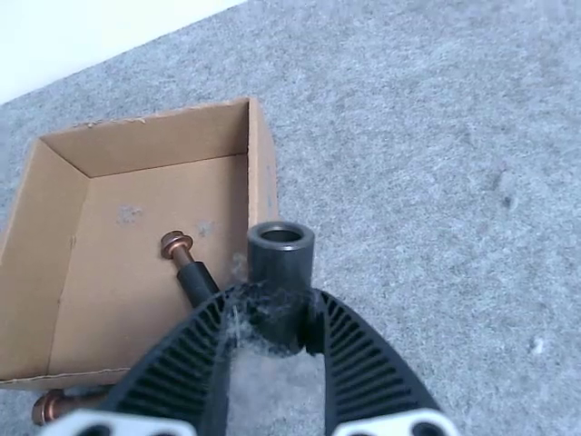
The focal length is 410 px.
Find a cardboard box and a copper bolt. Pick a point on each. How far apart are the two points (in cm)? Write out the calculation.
Cardboard box: pixel (92, 295), depth ≈ 26.4 cm
Copper bolt: pixel (176, 244), depth ≈ 25.4 cm
Gap across the image ≈ 6.6 cm
Depth gap = 26.4 - 25.4 = 1.0 cm
Total distance = sqrt(gap across the image^2 + depth gap^2) = sqrt(6.6^2 + 1.0^2) = 6.7 cm
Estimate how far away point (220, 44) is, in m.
0.36
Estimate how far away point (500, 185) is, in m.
0.25
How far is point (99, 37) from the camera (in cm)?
36.6
